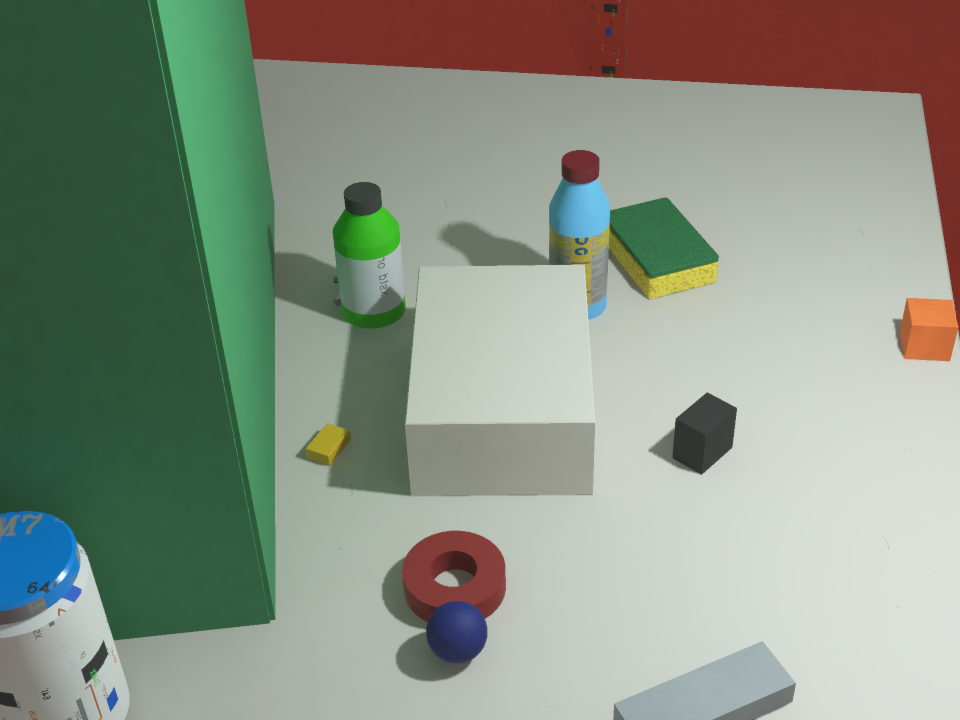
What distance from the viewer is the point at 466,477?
100.3 centimetres

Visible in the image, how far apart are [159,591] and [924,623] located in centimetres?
50.1

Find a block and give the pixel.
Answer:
(928,329)

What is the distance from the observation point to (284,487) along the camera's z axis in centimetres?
102.7

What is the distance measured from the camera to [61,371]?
0.774m

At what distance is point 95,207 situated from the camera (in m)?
0.709

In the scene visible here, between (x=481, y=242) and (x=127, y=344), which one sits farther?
(x=481, y=242)

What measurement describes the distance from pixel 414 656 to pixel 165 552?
17.4 cm

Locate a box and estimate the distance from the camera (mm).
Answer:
(501, 382), 1001 mm

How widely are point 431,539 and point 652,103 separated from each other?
663 millimetres

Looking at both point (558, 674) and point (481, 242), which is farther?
point (481, 242)

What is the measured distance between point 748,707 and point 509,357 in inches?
12.26

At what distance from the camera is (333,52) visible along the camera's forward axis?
118.39 inches

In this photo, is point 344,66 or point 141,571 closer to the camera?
point 141,571

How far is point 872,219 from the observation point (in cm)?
127.2

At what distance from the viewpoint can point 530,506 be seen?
100.5 centimetres

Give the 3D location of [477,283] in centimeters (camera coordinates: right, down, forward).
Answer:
(-0.2, -6.0, 109.4)

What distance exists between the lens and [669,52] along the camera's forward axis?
296.1 cm

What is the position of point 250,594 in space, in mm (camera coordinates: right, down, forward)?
(-151, 154, 908)
